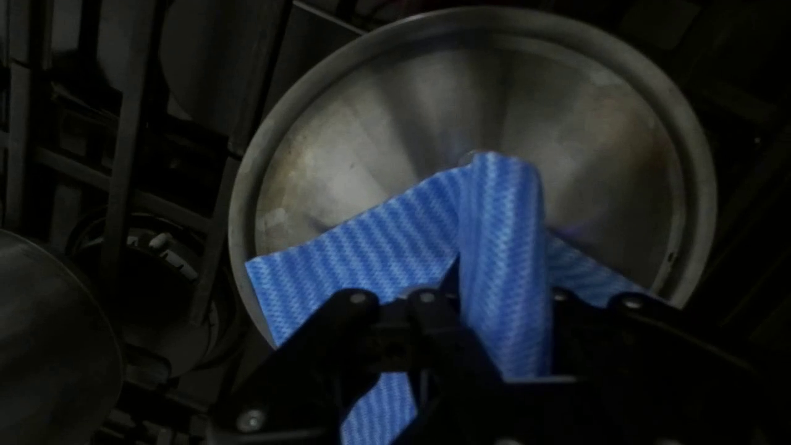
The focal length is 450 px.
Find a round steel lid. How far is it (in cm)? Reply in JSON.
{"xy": [371, 167], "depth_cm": 18.6}
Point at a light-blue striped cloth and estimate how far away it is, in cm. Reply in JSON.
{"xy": [507, 234], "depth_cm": 12.9}
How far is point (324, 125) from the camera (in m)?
0.182
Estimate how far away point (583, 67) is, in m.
0.170
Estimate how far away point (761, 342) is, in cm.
22.7
